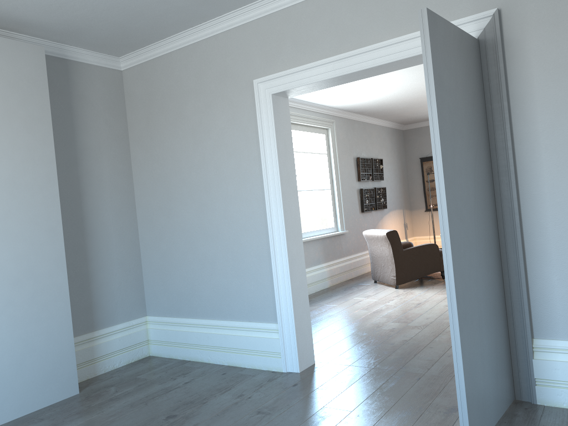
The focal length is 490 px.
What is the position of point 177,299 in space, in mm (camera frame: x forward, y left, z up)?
(4338, 937, -789)

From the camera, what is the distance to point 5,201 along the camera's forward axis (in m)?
3.35

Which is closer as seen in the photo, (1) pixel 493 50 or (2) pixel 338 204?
(1) pixel 493 50

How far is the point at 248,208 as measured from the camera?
383 cm

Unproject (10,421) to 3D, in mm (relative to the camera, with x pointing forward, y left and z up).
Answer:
(3253, 1810, -1399)

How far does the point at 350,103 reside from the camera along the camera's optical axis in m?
7.58

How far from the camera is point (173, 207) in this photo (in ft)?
14.1

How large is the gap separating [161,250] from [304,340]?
1.56 m

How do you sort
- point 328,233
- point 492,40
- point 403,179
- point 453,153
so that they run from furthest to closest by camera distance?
point 403,179 → point 328,233 → point 492,40 → point 453,153

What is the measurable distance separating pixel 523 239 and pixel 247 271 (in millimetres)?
2004

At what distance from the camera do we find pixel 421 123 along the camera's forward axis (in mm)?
10254

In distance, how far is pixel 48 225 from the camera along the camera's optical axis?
3582 mm

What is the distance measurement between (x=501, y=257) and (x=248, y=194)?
187 cm

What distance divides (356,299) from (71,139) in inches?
150

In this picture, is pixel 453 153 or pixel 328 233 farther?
pixel 328 233

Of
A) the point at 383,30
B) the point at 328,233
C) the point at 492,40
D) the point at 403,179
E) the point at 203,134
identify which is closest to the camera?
the point at 492,40

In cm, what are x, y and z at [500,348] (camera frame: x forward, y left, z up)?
(268, -118, -75)

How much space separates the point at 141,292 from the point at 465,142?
323 cm

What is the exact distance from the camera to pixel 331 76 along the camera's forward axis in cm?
334

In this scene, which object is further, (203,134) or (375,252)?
(375,252)

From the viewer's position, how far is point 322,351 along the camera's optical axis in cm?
409

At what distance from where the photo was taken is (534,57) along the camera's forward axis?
266cm

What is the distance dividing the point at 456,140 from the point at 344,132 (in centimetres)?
590
